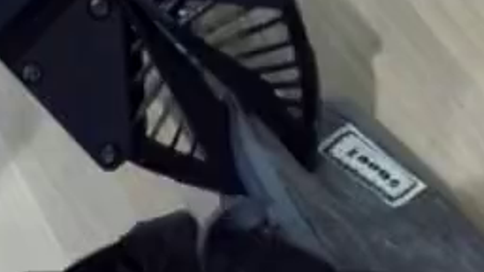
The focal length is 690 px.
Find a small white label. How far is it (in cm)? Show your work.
Location: (346, 148)
Opposite edges: (331, 134), (411, 198)
Size in the image = √((411 − 331)² + (198 − 134)²) = 102 px
Physical size ≈ 3.6 cm
Depth = focal length × physical size ÷ size in the image = 690 × 3.6 ÷ 102 = 24.4 cm
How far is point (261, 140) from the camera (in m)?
0.224
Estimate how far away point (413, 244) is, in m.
0.227
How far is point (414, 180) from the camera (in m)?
0.247
